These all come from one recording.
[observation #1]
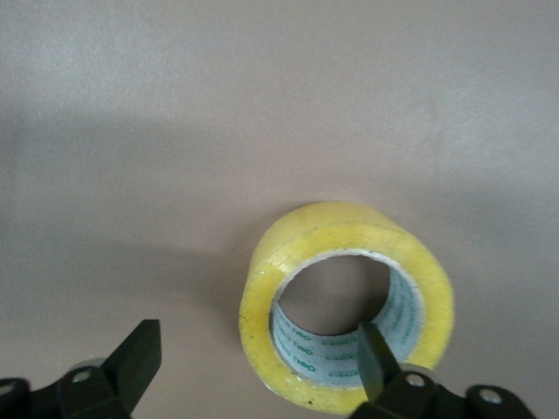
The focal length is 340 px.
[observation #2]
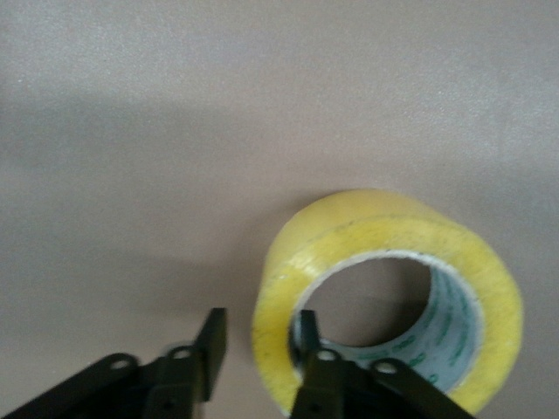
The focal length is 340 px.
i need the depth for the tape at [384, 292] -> 18.1 centimetres
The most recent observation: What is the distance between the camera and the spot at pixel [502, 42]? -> 14.9 centimetres
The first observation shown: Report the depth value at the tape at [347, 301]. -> 22.1 centimetres
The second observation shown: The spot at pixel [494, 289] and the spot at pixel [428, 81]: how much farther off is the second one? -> 2.4 centimetres
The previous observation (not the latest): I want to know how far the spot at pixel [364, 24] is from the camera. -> 18.5 centimetres
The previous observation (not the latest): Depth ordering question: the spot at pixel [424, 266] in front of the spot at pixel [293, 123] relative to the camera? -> yes
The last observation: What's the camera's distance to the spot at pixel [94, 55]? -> 15.5 centimetres
